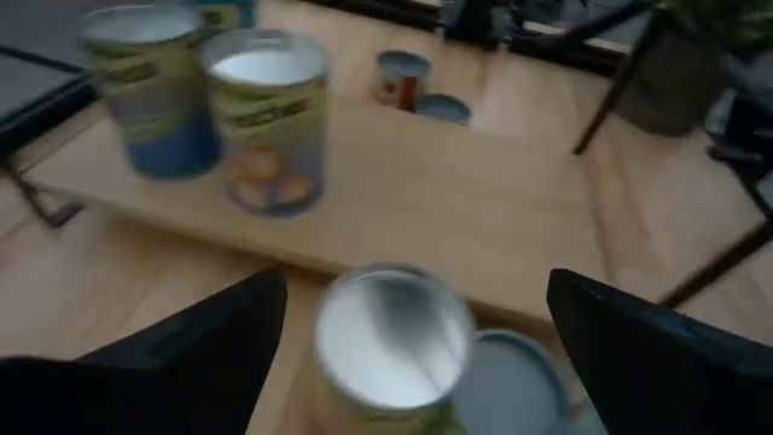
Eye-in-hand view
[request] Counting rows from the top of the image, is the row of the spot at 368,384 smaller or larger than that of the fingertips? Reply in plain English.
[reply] The row number is larger for the spot at 368,384.
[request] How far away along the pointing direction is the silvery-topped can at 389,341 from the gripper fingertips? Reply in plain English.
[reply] Ignoring sideways offset, the silvery-topped can at 389,341 is ahead of the fingertips along the gripper's pointing direction by 0.044 m.
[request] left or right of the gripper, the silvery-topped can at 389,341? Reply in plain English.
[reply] To bring the tool in line with the silvery-topped can at 389,341, nudge it left.
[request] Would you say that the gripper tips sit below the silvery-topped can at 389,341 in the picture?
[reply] No.
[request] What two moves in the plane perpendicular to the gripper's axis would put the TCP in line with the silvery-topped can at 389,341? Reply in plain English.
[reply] The alignment correction needed for the silvery-topped can at 389,341 in the gripper's own frame is 0.010 m to the left and 0.051 m down.
